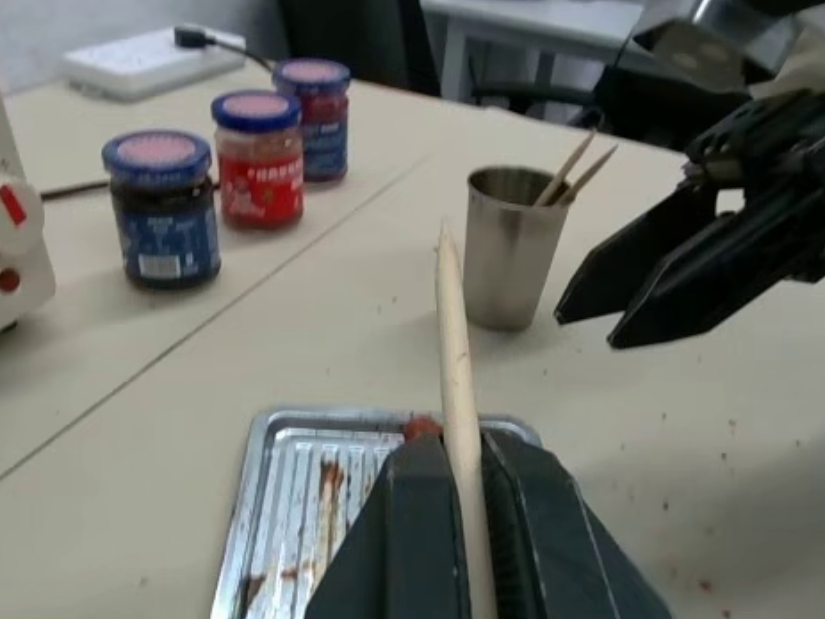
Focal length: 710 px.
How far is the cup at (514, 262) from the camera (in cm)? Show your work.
Actual size ≈ 9.7 cm
Opposite edges: (510, 331), (520, 169)
Size in pixels = √((520 − 510)² + (331 − 169)²) = 162 px
Distance = focal length × actual size ÷ size in pixels = 710 × 9.7 ÷ 162 = 42.5 cm
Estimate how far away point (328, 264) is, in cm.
47.4
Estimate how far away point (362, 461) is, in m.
0.321
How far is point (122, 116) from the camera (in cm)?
67.5
